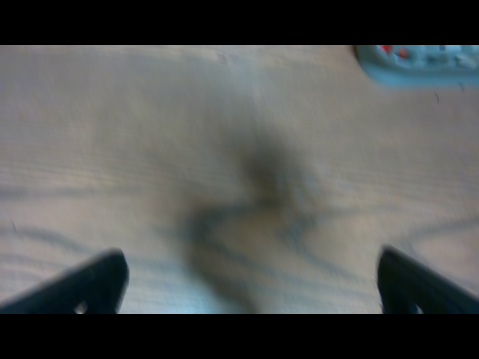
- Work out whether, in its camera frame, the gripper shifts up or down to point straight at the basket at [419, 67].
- Up.
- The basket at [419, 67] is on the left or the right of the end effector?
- Right.
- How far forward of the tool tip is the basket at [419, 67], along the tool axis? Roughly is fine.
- 9 inches.
